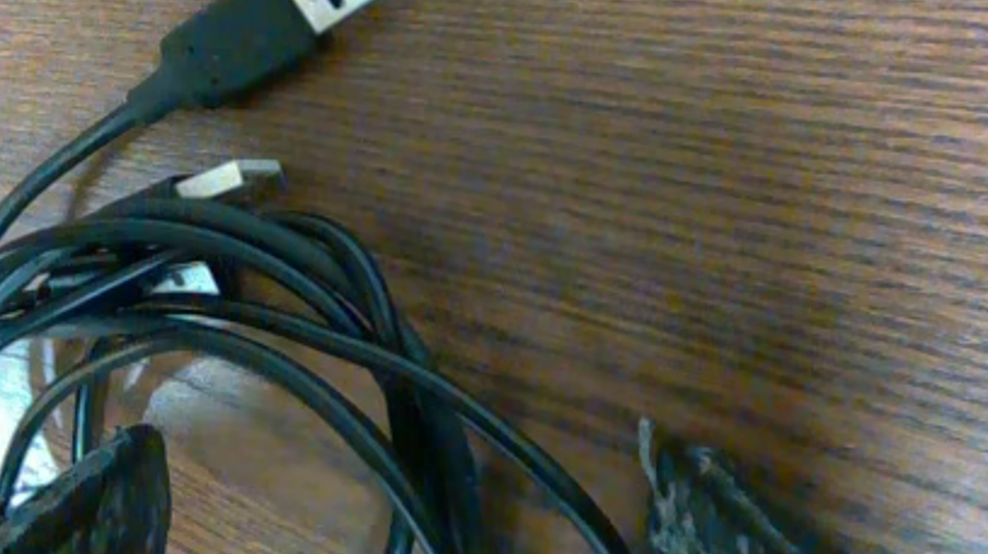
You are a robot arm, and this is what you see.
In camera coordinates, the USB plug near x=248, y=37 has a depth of 12 cm.
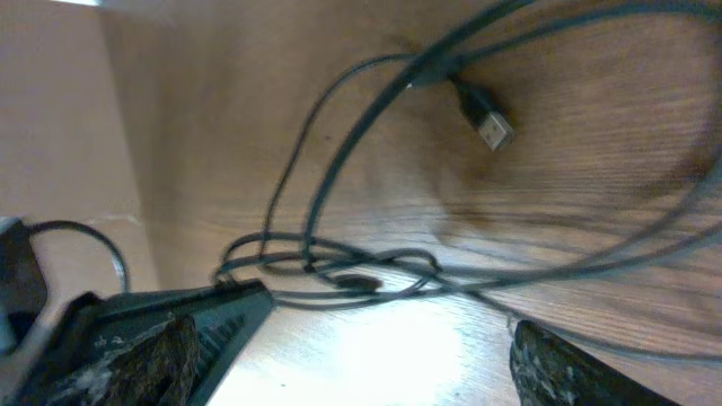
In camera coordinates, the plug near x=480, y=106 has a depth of 18 cm.
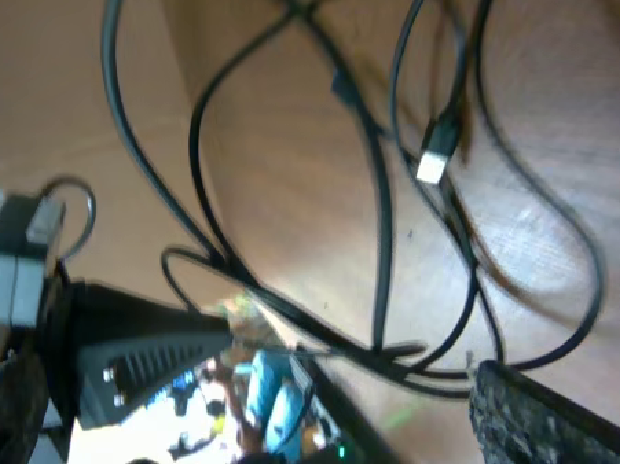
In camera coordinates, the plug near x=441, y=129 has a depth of 21 cm.
